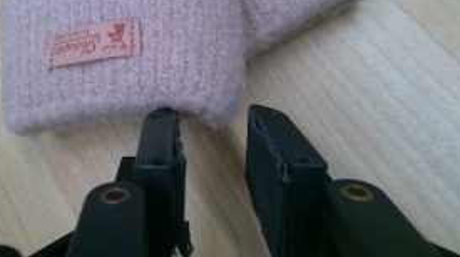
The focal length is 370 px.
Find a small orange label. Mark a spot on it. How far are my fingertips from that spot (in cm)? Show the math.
Where the fingertips would meet: at (210, 131), depth ≈ 11.2 cm
Small orange label: at (96, 44), depth ≈ 11.1 cm
Forward = object depth - fingertip depth = 11.1 - 11.2 = -0.1 cm
Right of the fingertips ≈ -3.5 cm
Down from the fingertips ≈ -2.7 cm
Distance = √(forward² + right² + down²) = √((-0.1)² + (-3.5)² + (-2.7)²) = 4.4 cm
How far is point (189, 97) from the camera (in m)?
0.103
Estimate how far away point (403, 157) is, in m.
0.113
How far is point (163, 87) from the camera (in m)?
0.105
